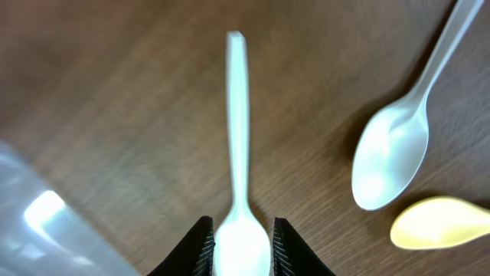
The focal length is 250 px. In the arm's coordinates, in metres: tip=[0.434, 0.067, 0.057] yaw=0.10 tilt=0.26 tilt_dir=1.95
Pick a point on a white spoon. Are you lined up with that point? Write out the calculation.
White spoon: at (392, 146)
Where the gripper would land: (250, 173)
Gap right in the picture ~ 0.083 m
Gap up in the picture ~ 0.021 m
Picture right, in the arm's axes = (cos(yaw), sin(yaw)) = (cos(0.10), sin(0.10)) = (0.995, 0.100)
Picture up, in the arm's axes = (-sin(yaw), cos(yaw)) = (-0.100, 0.995)
Move = gap right * picture right + gap up * picture up = 0.083 * (0.995, 0.100) + 0.021 * (-0.100, 0.995) = (0.080, 0.029) m
Target = tip + move = (0.434, 0.067) + (0.080, 0.029) = (0.514, 0.096) m
Distance to move = sqrt(0.080**2 + 0.029**2) = 0.085 m
Lined up (within 0.02 m)? 0.085 >= 0.02, so no
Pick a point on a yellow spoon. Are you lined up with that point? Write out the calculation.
Yellow spoon: at (442, 221)
Where the gripper would land: (250, 173)
Gap right in the picture ~ 0.120 m
Gap up in the picture ~ -0.027 m
Picture right, in the arm's axes = (cos(yaw), sin(yaw)) = (cos(0.10), sin(0.10)) = (0.995, 0.100)
Picture up, in the arm's axes = (-sin(yaw), cos(yaw)) = (-0.100, 0.995)
Move = gap right * picture right + gap up * picture up = 0.120 * (0.995, 0.100) + (-0.027) * (-0.100, 0.995) = (0.122, -0.015) m
Target = tip + move = (0.434, 0.067) + (0.122, -0.015) = (0.556, 0.052) m
Distance to move = sqrt(0.122**2 + (-0.015)**2) = 0.123 m
Lined up (within 0.02 m)? 0.123 >= 0.02, so no
